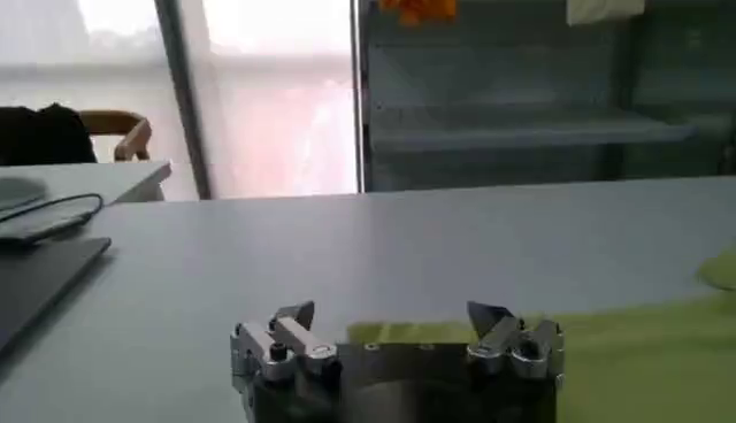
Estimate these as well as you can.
point (x=139, y=116) to point (x=62, y=339) depth separation - 1.11 m
camera-to-point (x=175, y=308) distance - 0.29 m
point (x=338, y=155) distance from viewpoint - 1.63 m
Euclidean point (x=117, y=105)–point (x=175, y=308) - 1.65 m
estimated 3D distance, point (x=607, y=369) to point (x=139, y=116) - 1.57 m
